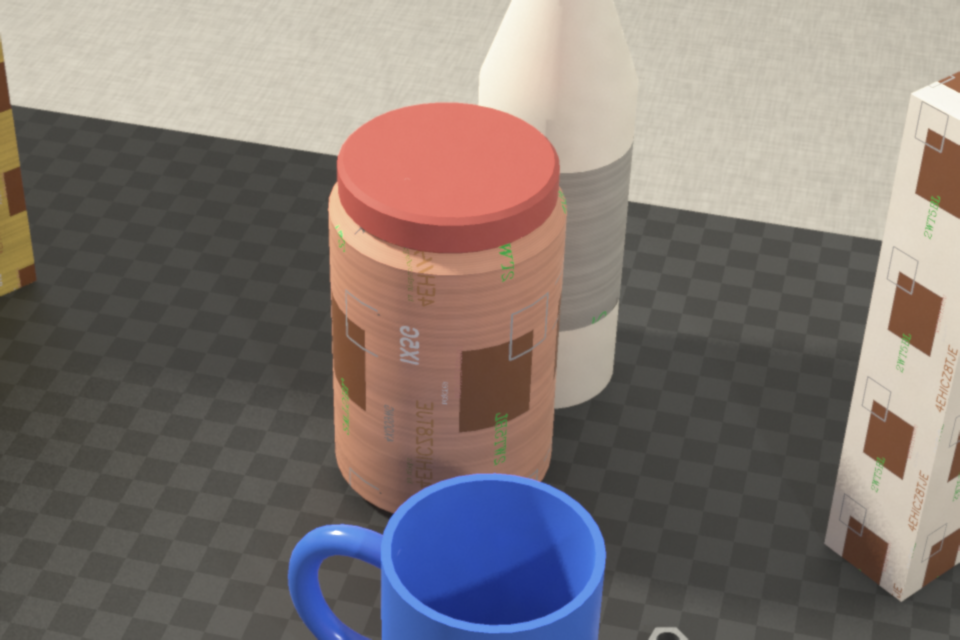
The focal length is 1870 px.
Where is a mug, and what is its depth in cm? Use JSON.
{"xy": [468, 565], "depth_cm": 62.7}
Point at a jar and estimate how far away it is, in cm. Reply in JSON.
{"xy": [444, 298], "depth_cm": 64.0}
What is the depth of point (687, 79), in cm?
274.3
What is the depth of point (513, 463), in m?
0.699
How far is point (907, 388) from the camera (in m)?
0.640
